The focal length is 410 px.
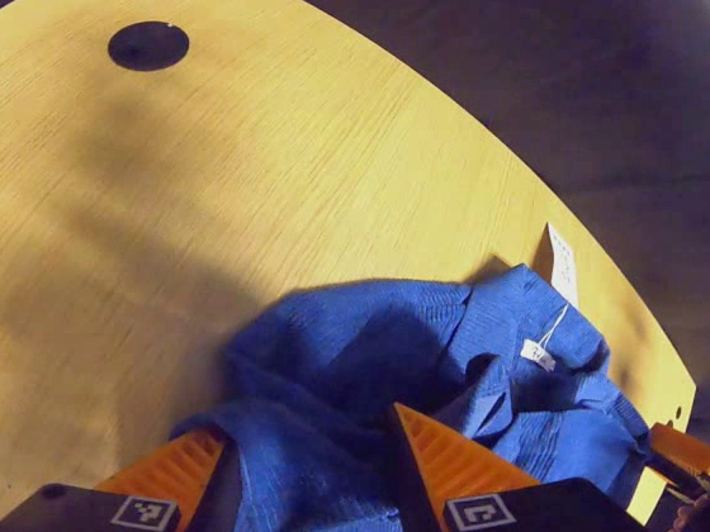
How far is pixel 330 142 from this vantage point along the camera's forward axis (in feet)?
0.904

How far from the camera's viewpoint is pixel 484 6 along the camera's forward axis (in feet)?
0.732

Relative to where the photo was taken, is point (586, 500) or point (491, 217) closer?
point (586, 500)

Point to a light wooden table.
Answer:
[38, 223]

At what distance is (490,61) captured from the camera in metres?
0.267

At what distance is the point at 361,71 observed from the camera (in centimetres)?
30.5

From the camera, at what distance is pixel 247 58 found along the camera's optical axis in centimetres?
26.2

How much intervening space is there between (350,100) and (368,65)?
53mm

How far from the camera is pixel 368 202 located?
27.6cm

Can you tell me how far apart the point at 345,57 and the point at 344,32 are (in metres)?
0.036

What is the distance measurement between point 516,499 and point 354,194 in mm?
234

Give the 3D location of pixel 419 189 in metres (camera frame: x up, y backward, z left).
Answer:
(0.065, -0.298, -0.049)

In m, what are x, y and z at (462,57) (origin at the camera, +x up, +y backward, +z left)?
(0.188, -0.277, -0.090)

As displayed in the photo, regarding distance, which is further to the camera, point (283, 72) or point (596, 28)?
point (283, 72)

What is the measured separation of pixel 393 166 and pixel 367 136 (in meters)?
0.033

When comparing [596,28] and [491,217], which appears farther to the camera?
[491,217]

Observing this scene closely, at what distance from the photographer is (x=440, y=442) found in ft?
0.380

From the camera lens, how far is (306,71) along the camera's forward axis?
0.283m
